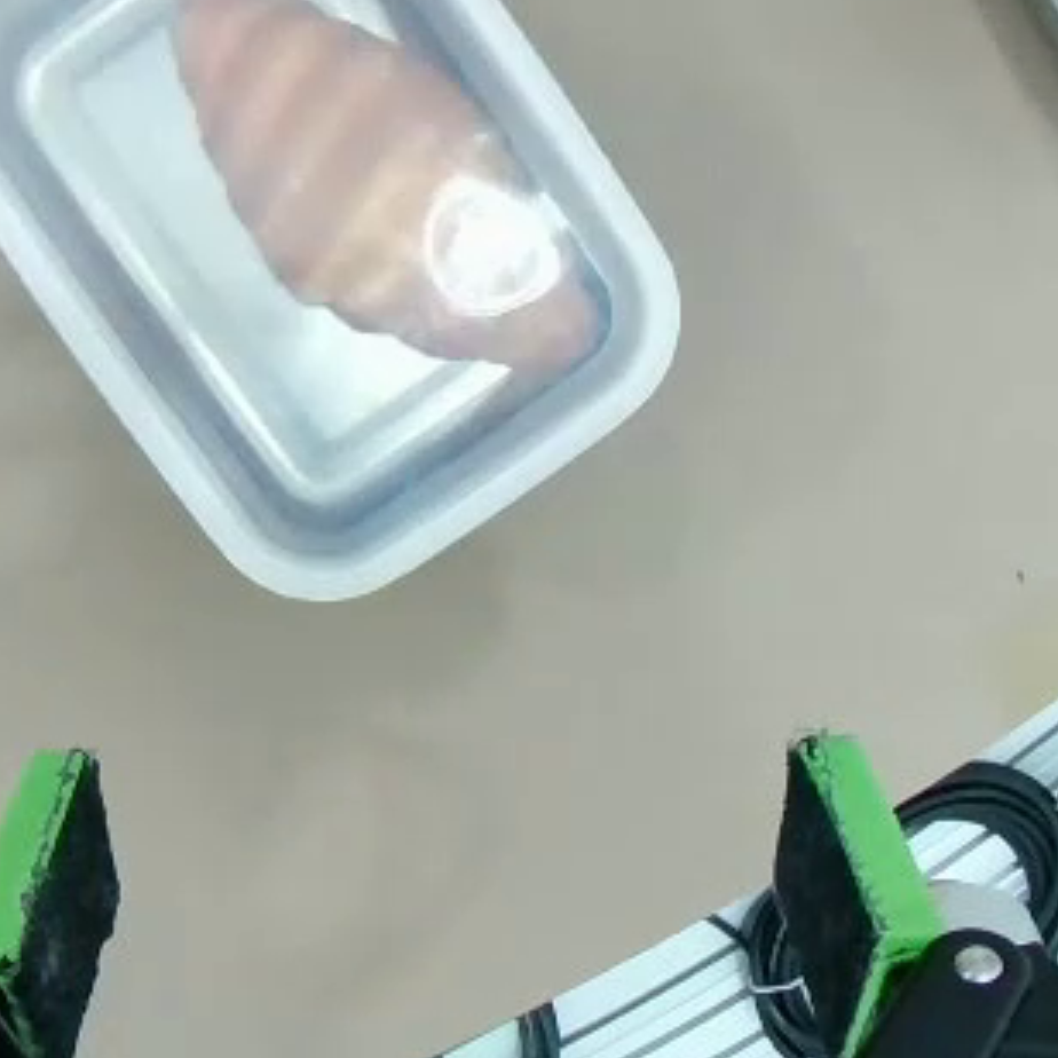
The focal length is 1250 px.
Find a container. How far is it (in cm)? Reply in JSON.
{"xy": [224, 87], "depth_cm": 34.9}
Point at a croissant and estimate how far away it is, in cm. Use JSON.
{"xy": [372, 180], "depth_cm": 34.8}
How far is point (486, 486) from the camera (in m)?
0.326
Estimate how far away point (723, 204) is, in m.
0.362
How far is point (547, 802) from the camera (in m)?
0.385
